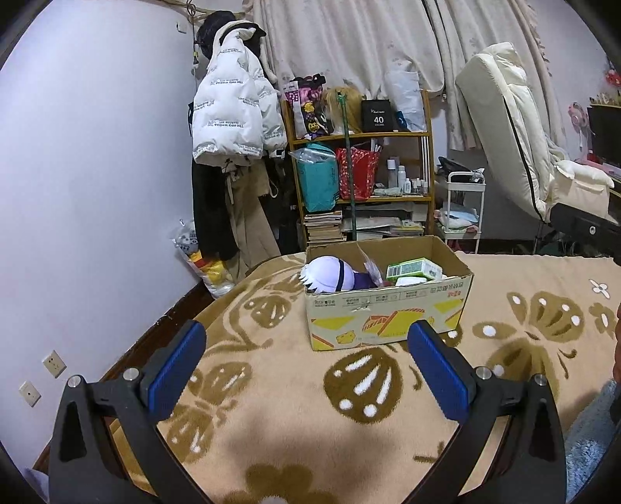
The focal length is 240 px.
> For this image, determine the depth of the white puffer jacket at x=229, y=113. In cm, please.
74.5cm
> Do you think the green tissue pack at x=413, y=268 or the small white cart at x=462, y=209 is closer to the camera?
The green tissue pack
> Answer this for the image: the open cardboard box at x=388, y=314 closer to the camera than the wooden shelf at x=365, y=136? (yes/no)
Yes
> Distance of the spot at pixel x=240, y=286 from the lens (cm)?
59.5cm
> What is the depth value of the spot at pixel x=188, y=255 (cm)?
108.3cm
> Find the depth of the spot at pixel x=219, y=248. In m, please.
1.095m
